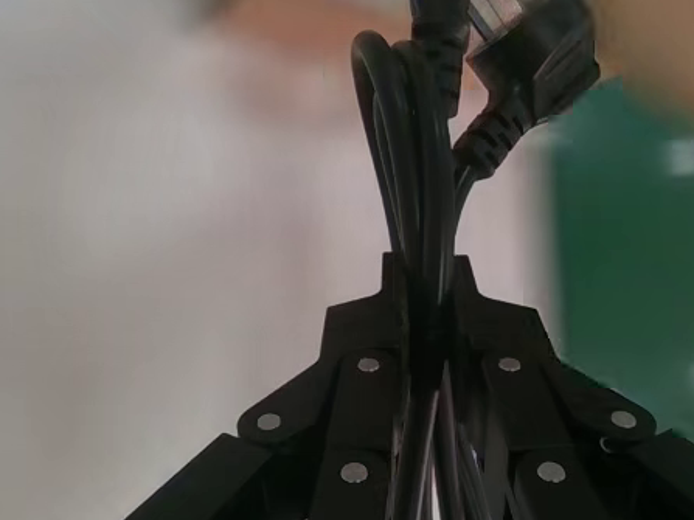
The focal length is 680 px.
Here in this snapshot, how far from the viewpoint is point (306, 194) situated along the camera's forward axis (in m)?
0.285

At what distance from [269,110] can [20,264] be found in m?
0.111

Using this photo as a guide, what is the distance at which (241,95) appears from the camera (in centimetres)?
27.5

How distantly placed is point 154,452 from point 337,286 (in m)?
0.097

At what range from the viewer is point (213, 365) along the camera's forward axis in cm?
25.6

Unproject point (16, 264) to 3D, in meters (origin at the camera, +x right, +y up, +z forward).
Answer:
(-0.105, -0.002, 0.223)

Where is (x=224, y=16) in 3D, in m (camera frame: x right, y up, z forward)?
(-0.047, 0.095, 0.268)

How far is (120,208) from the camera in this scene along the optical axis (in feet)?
0.800

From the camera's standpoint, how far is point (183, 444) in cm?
24.7

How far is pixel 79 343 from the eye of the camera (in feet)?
0.760

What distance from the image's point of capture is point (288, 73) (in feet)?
0.940

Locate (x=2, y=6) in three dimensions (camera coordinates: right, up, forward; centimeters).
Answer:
(-11.3, 8.3, 23.0)

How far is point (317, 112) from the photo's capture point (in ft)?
0.957

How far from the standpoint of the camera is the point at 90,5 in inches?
9.70

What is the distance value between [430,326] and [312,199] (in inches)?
6.43

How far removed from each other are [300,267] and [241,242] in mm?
27

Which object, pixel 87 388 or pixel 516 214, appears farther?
pixel 516 214

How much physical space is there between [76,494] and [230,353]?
0.070 meters

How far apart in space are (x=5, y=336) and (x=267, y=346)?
0.301 feet

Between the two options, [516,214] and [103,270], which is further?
[516,214]
